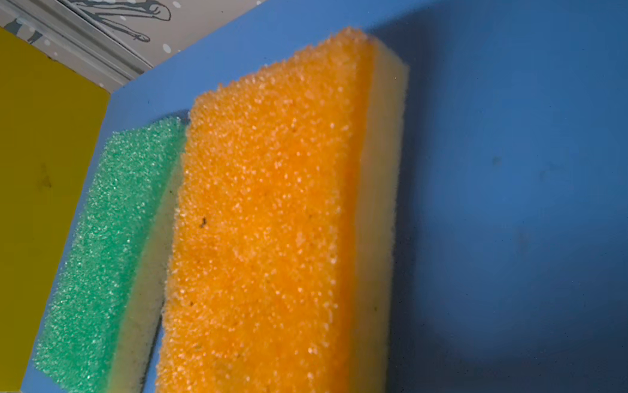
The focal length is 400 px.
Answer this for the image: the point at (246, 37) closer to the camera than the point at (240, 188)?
nope

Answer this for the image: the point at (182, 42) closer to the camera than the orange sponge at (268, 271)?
nope

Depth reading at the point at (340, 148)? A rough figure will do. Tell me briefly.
The camera is 10 cm from the point at (340, 148).

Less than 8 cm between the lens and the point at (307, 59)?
nope

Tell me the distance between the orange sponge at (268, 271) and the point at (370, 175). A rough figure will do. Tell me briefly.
Just about 4 cm.

